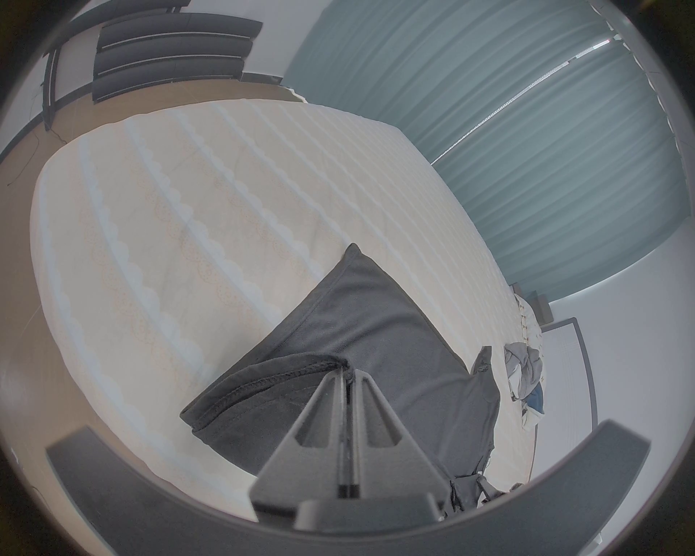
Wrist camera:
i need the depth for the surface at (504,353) 55.6 cm
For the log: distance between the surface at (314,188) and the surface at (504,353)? 82.7 cm
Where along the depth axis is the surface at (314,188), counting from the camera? 28.3 cm
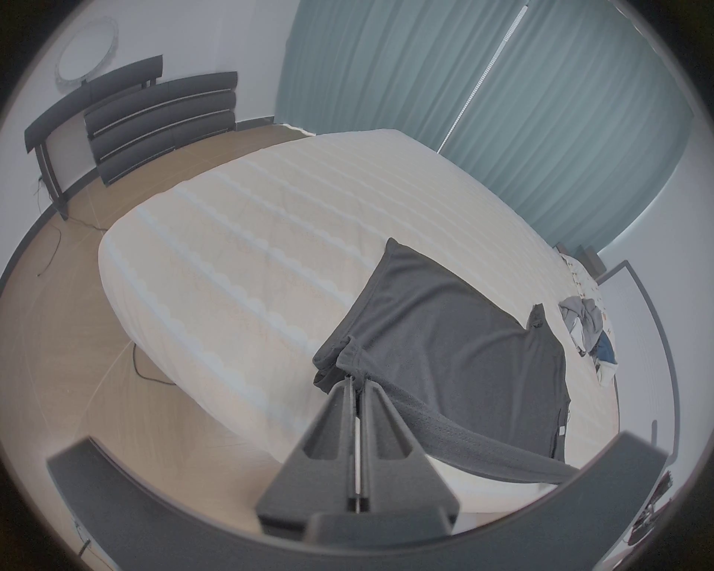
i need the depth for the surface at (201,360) 16.0 cm
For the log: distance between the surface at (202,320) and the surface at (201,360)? 4.3 cm
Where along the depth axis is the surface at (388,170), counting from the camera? 54.3 cm
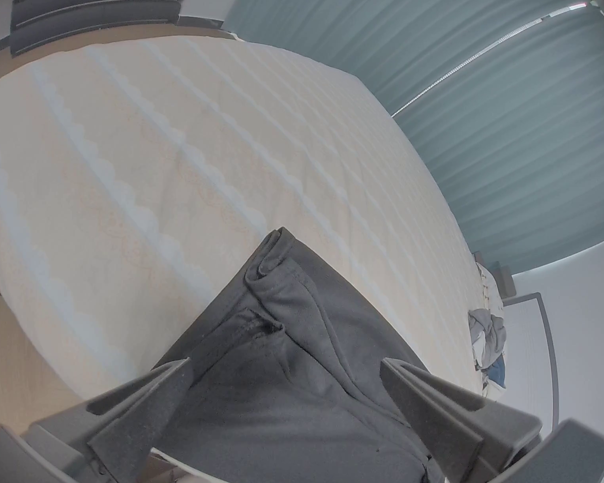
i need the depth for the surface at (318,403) 14.6 cm
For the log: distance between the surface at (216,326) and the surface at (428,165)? 172.0 cm
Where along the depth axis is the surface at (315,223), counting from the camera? 23.9 cm
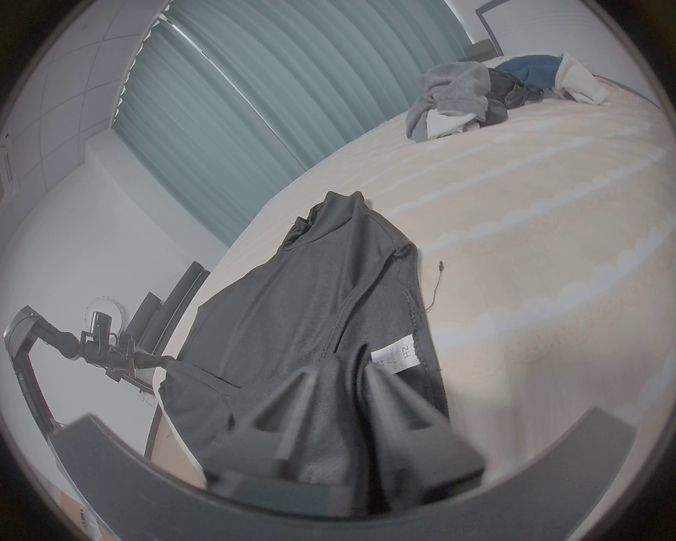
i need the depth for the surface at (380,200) 24.5 cm
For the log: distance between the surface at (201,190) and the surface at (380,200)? 233.3 cm
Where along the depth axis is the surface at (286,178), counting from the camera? 159.2 cm
